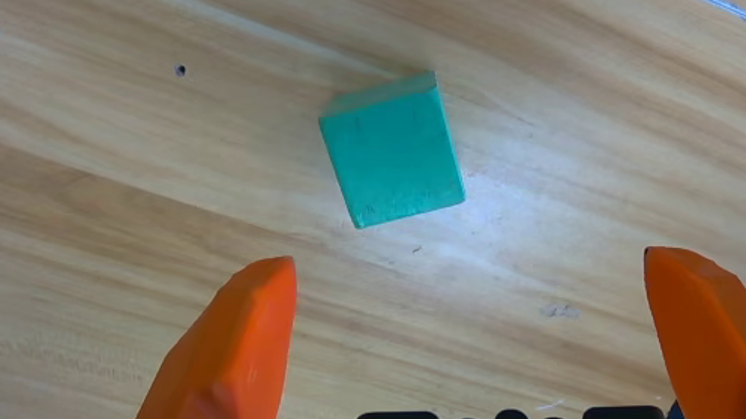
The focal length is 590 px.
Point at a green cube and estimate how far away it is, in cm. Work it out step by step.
Position in the image: (385, 132)
Endpoints: (333, 165), (449, 136)
Span in pixels = sqrt((449 - 333)^2 + (165 - 136)^2) = 120 px
Real span: about 4.0 cm
Depth = focal length * real span / span in pixels = 590 * 4.0 / 120 = 19.7 cm
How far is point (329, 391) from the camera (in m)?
0.282
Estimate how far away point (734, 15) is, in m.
0.219
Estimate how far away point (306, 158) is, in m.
0.237
